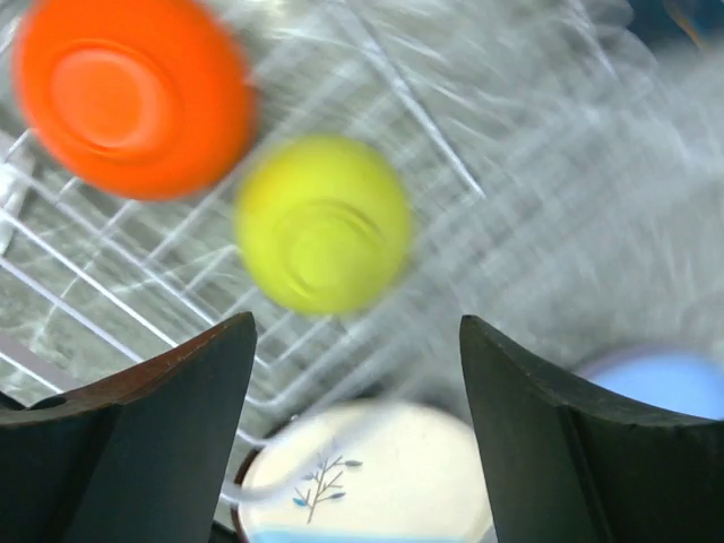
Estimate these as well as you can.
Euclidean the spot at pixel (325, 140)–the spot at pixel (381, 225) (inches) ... 2
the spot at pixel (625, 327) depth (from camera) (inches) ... 15
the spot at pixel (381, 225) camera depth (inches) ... 9
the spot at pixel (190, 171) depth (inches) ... 9
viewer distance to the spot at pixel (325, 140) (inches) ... 10
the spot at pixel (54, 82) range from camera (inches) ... 7
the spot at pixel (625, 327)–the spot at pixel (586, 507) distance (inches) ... 14
